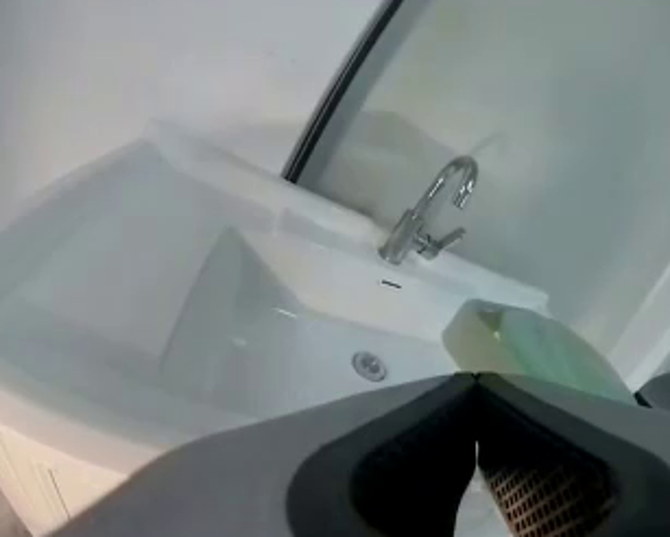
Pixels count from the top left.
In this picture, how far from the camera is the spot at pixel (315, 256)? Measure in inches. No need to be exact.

23 inches.

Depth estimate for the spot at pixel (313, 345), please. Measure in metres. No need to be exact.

0.59 metres.

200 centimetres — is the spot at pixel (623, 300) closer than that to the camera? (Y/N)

Y.

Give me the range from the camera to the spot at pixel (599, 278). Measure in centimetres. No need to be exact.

94 centimetres.

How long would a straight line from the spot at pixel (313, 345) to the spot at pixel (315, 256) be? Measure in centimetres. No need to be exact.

15 centimetres.

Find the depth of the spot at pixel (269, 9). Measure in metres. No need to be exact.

0.49 metres.

